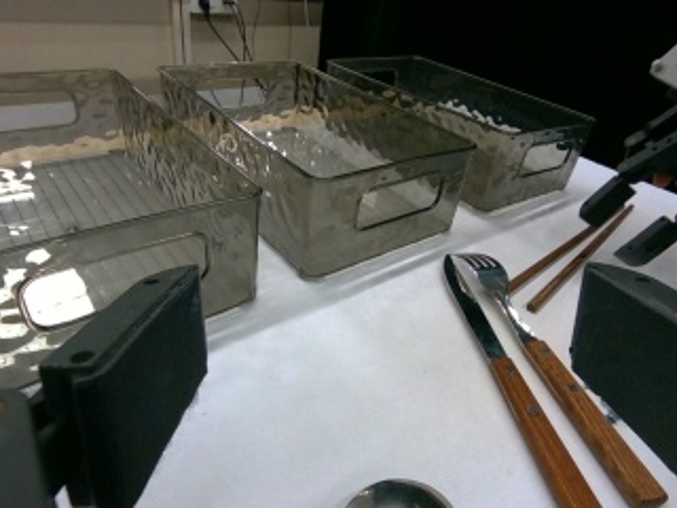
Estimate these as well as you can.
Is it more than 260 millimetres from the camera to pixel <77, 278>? nope
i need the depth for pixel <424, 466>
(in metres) About 0.207 metres.
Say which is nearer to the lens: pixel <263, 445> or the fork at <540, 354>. Pixel <263, 445>, I think.
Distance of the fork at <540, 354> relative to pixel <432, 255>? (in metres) 0.118 metres
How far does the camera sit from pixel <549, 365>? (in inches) Roughly 10.1 inches.
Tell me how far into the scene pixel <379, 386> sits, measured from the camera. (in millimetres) It's about 244 millimetres away.
